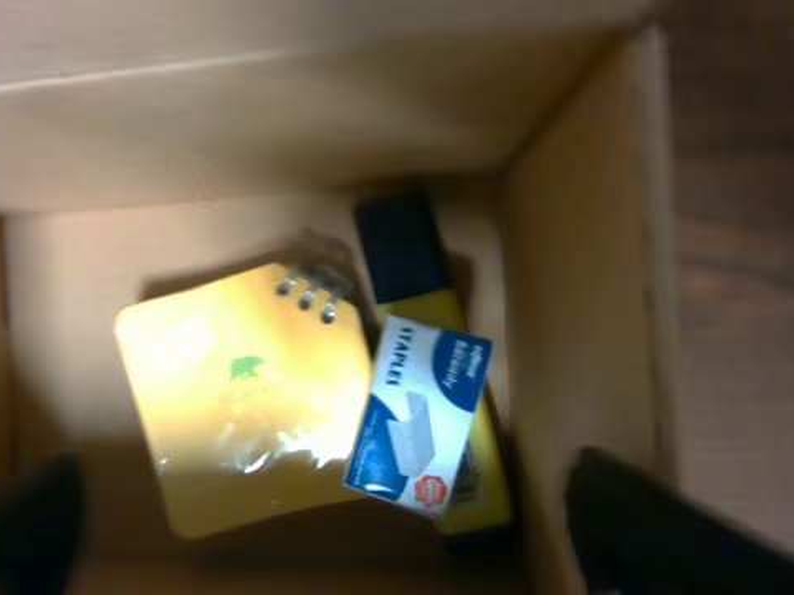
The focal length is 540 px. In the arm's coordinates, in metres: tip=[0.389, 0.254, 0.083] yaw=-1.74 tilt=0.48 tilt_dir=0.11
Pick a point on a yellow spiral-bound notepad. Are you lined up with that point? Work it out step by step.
Yellow spiral-bound notepad: pixel (245, 349)
Where the gripper would land: (354, 414)
Offset right in the picture ≈ -0.036 m
Offset up in the picture ≈ 0.019 m
Picture right, in the arm's axes = (cos(yaw), sin(yaw)) = (cos(-1.74), sin(-1.74)) = (-0.168, -0.986)
Picture up, in the arm's axes = (-sin(yaw), cos(yaw)) = (0.986, -0.168)
Move = offset right × picture right + offset up × picture up = -0.036 × (-0.168, -0.986) + 0.019 × (0.986, -0.168) = (0.025, 0.032) m
Goal = tip + move = (0.389, 0.254) + (0.025, 0.032) = (0.414, 0.286) m
Length of the move = √(0.025² + 0.032²) = 0.041 m
Lined up (within 0.02 m)? 0.041 ≥ 0.02, so no
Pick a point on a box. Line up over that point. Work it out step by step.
Box: pixel (432, 361)
Where the gripper would land: (354, 414)
Offset right in the picture ≈ 0.022 m
Offset up in the picture ≈ 0.019 m
Picture right, in the arm's axes = (cos(yaw), sin(yaw)) = (cos(-1.74), sin(-1.74)) = (-0.168, -0.986)
Picture up, in the arm's axes = (-sin(yaw), cos(yaw)) = (0.986, -0.168)
Move = offset right × picture right + offset up × picture up = 0.022 × (-0.168, -0.986) + 0.019 × (0.986, -0.168) = (0.015, -0.025) m
Goal = tip + move = (0.389, 0.254) + (0.015, -0.025) = (0.404, 0.229) m
Length of the move = √(0.015² + (-0.025)²) = 0.029 m
Lined up to begin with (within 0.02 m)? 0.029 ≥ 0.02, so no
